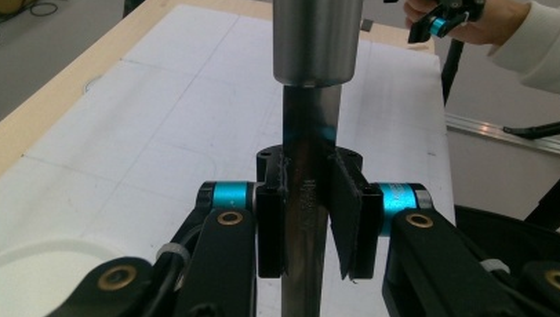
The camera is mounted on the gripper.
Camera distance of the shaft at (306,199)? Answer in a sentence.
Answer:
The camera is separated from the shaft at (306,199) by 10cm.
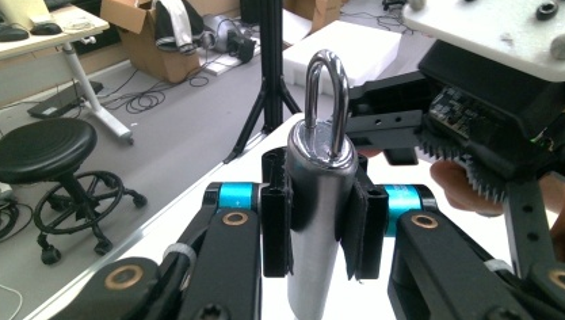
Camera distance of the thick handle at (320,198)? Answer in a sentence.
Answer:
The camera is separated from the thick handle at (320,198) by 8cm.
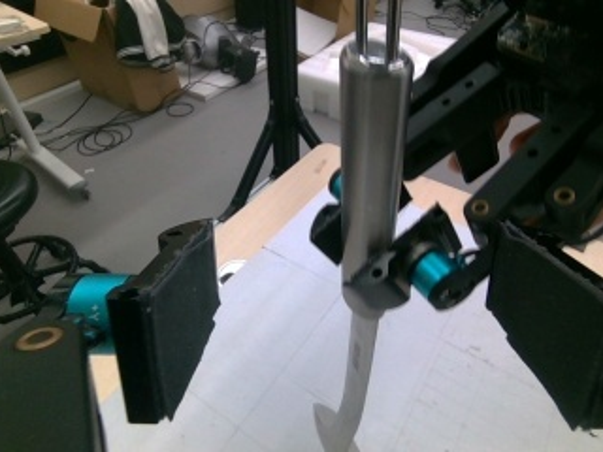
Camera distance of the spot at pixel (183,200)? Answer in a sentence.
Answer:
The camera is separated from the spot at pixel (183,200) by 162cm.
